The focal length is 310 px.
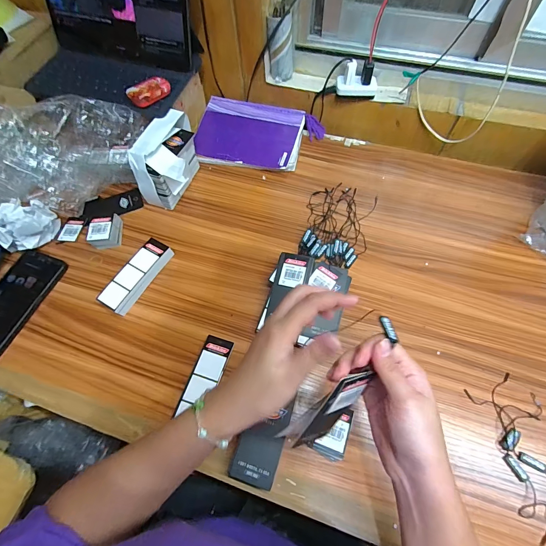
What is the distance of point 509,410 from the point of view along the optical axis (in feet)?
1.261

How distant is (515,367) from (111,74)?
788 mm

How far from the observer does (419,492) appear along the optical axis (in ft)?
0.777

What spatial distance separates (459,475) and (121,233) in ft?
1.920

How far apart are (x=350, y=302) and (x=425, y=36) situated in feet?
1.864

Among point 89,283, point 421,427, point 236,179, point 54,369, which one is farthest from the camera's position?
point 236,179

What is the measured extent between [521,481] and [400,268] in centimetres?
29.0

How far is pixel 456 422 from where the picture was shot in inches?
15.13

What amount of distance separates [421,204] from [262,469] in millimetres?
472

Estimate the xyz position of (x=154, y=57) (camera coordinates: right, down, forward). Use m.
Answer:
(-0.210, -0.385, 0.546)

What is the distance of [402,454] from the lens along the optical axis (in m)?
0.238

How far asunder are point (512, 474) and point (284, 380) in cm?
32.5

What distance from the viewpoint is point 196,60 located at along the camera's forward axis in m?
0.552

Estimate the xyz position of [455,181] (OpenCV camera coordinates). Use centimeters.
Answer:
(32.7, -16.5, 54.3)

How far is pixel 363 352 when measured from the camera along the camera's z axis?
0.872 feet

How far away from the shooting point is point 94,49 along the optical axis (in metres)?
0.556

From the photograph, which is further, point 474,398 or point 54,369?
point 54,369

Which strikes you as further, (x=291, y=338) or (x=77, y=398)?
(x=77, y=398)

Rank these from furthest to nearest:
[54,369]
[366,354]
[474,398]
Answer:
[54,369], [474,398], [366,354]

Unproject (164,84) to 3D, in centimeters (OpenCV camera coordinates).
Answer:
(-17.9, -31.4, 51.0)

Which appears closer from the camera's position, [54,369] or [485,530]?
[485,530]

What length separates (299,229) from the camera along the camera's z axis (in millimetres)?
521

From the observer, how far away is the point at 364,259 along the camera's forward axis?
1.604 ft
